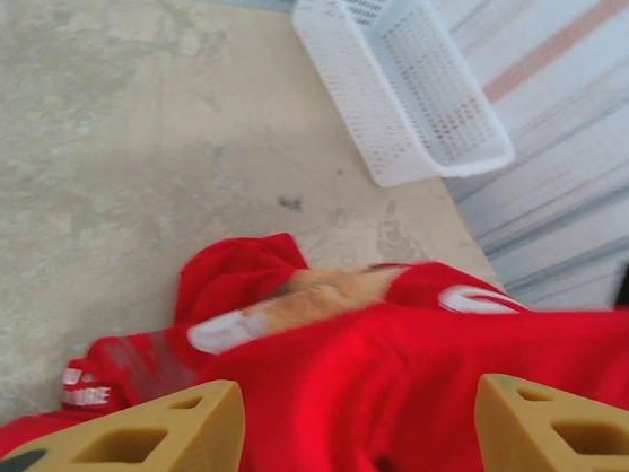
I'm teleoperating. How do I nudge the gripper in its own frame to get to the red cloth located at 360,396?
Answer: 2 mm to the right, then 62 mm down, then 59 mm forward
